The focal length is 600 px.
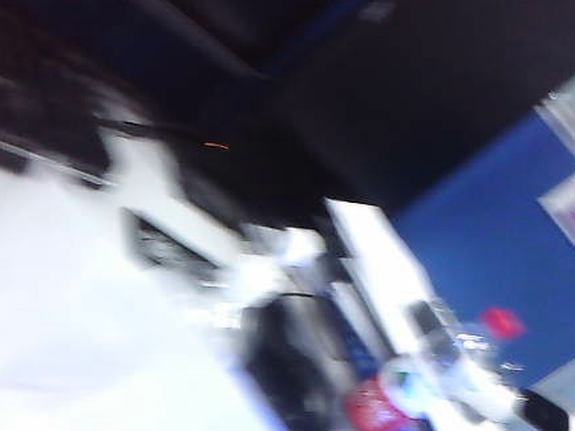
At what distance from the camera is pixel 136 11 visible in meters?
0.675

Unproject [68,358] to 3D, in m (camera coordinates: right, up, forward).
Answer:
(-0.088, -0.059, 0.253)

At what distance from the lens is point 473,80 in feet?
2.438

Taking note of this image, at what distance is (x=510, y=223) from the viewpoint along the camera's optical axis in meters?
0.858

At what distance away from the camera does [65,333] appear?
25.4 centimetres

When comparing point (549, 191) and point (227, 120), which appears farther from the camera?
point (549, 191)

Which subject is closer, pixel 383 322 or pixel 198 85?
pixel 383 322

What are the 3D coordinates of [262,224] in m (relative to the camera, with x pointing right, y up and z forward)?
(-0.034, -0.013, 0.828)

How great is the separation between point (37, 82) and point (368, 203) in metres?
0.478

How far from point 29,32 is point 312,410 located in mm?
422

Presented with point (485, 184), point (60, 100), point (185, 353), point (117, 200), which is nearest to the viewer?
point (185, 353)

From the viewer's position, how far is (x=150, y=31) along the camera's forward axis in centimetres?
70.4

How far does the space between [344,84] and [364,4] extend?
8.9cm

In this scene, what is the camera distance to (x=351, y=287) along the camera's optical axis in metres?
0.693

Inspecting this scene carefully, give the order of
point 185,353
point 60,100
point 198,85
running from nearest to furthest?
point 185,353, point 60,100, point 198,85

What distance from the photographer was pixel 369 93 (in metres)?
0.711

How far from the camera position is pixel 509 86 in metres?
0.771

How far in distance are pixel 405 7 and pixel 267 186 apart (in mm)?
269

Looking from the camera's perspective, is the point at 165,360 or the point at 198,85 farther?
the point at 198,85

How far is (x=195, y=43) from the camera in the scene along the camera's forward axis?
2.027 feet

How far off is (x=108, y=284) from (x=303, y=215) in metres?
0.588

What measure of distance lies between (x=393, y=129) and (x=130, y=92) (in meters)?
0.323

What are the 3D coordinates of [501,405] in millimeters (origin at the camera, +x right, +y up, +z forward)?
(244, -217, 661)
